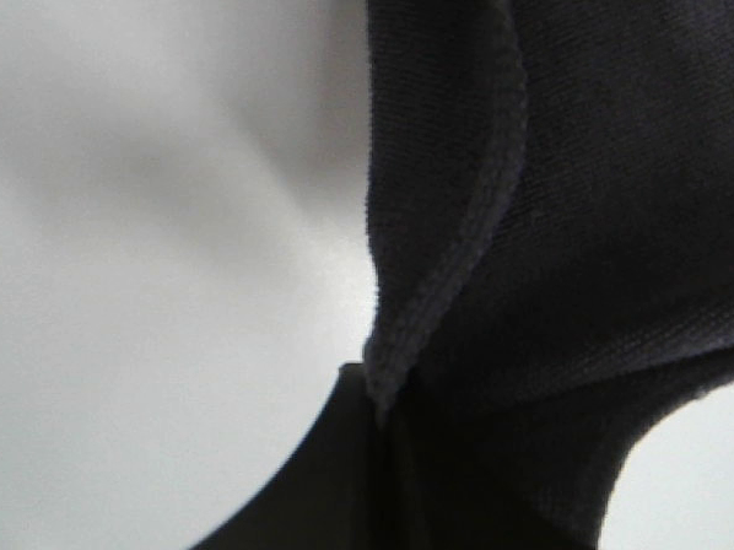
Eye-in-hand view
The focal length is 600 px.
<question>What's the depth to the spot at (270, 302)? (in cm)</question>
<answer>approx. 17.0 centimetres</answer>
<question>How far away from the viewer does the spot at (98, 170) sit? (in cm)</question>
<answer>approx. 14.8 centimetres</answer>
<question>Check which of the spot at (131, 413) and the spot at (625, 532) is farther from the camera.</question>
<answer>the spot at (625, 532)</answer>
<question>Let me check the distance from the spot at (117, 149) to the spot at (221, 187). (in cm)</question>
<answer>approx. 2.6 centimetres</answer>
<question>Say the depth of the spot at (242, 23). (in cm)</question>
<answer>approx. 13.5 centimetres</answer>
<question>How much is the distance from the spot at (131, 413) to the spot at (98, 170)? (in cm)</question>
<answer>approx. 7.6 centimetres</answer>
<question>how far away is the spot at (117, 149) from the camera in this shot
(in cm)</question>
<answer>approx. 14.6 centimetres</answer>
